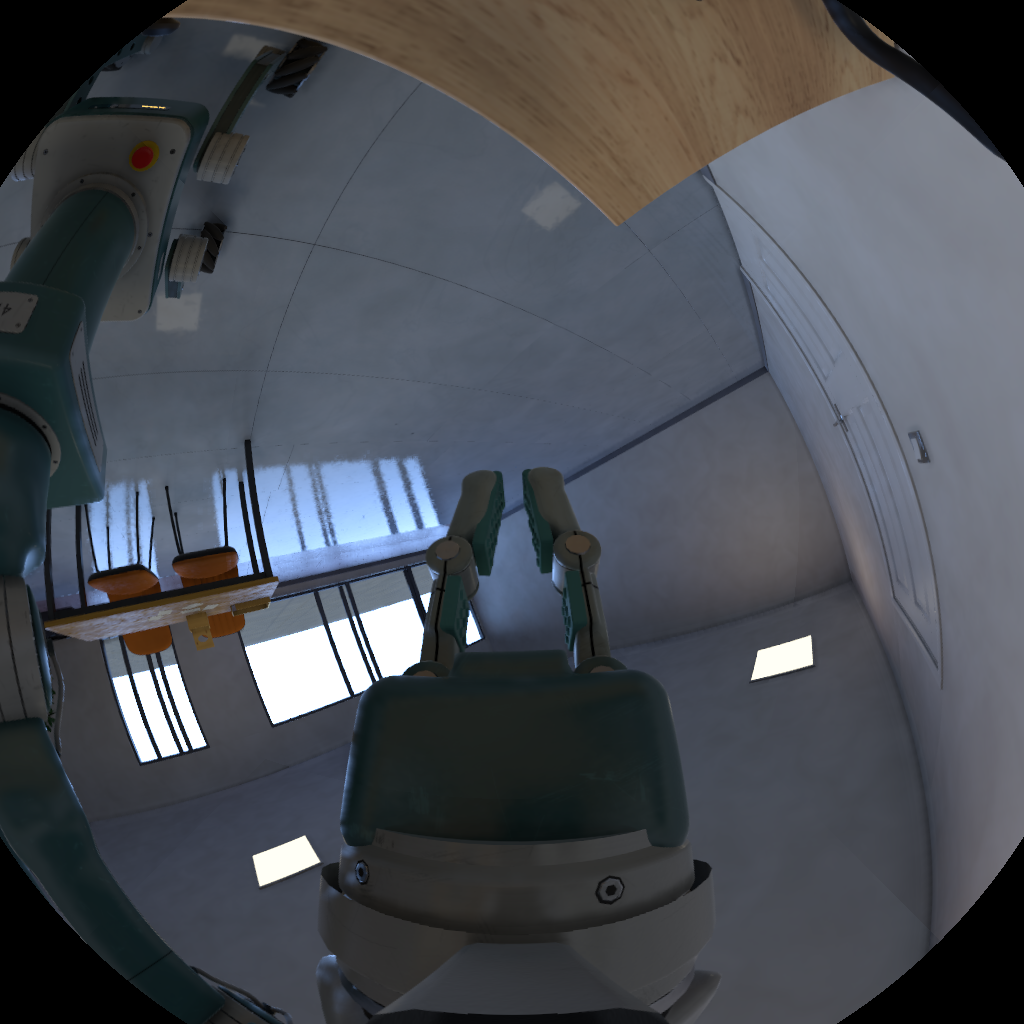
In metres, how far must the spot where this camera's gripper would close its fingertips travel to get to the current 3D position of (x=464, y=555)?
0.032

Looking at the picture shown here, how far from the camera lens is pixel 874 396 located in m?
0.677

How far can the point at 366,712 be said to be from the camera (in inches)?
2.07

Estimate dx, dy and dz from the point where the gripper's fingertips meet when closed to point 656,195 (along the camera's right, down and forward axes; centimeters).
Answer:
(13.2, -28.9, 10.7)

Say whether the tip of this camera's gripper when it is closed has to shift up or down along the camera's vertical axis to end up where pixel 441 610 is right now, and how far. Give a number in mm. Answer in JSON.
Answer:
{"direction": "down", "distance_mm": 25}

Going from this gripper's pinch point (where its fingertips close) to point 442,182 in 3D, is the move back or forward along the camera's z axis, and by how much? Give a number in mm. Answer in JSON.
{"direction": "forward", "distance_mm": 611}

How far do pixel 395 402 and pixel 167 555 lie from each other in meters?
2.542

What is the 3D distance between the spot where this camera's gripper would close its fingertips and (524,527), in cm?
596.0

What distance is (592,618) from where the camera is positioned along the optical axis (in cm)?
7.9

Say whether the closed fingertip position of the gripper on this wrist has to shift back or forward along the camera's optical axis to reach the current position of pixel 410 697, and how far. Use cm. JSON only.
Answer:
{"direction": "back", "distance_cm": 6.6}

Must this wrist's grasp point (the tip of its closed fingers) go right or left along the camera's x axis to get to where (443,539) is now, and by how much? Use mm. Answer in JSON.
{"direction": "left", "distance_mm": 19}

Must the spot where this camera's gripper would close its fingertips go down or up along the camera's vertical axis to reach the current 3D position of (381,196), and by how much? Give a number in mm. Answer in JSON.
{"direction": "up", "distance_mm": 881}

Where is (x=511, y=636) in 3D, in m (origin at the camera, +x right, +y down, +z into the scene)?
(-0.009, 2.344, 6.614)

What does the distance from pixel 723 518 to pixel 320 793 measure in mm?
5680

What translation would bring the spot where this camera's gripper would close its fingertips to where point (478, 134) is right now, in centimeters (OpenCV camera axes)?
(-9.0, -100.6, 47.8)

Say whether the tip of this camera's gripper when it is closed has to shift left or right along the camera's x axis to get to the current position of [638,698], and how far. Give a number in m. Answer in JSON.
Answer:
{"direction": "right", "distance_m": 0.020}

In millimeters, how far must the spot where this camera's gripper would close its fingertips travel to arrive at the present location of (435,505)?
4103

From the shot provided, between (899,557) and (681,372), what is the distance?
235.4cm

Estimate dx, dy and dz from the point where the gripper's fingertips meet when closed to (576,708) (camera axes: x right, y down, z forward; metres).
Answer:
(0.010, 0.033, -0.068)

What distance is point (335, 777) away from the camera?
10.485 ft
